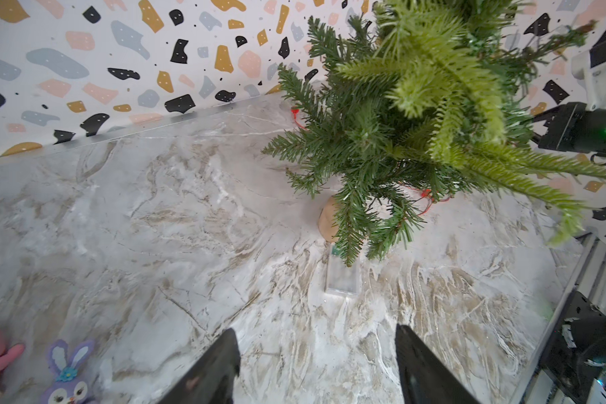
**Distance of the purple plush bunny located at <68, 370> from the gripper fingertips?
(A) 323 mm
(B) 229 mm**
(A) 323 mm

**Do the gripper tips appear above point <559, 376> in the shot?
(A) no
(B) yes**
(B) yes

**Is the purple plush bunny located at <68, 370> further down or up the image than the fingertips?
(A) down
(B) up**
(A) down

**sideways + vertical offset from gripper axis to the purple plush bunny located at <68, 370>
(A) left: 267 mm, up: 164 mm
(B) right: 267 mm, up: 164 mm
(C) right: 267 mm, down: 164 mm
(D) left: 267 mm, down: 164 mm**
(D) left: 267 mm, down: 164 mm

